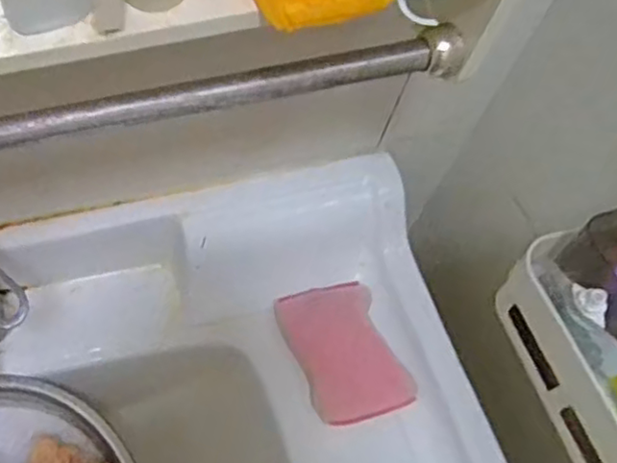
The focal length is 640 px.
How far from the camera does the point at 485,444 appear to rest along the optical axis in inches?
22.79

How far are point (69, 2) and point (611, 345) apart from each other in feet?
1.16

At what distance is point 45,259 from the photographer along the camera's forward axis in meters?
0.58

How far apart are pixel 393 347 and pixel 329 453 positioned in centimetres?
10.8

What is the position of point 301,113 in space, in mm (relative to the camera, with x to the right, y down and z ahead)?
(-11, -108, 595)

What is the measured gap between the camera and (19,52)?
0.26 m

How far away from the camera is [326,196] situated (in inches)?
24.40

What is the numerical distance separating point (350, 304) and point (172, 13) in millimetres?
380

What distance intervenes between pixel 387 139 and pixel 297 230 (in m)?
0.14

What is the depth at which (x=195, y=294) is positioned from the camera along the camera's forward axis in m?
0.60

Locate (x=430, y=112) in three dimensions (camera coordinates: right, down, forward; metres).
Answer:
(0.109, -0.116, 0.660)

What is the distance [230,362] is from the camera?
0.60 metres

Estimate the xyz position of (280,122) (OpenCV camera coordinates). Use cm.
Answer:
(-2.9, -10.1, 59.4)

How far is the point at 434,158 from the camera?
27.23 inches

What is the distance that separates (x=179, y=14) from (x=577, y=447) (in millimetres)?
353

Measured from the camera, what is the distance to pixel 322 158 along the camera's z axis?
0.62 meters

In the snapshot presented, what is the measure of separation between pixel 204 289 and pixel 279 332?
0.257ft

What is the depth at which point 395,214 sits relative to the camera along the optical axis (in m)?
0.63

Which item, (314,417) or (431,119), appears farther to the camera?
(431,119)
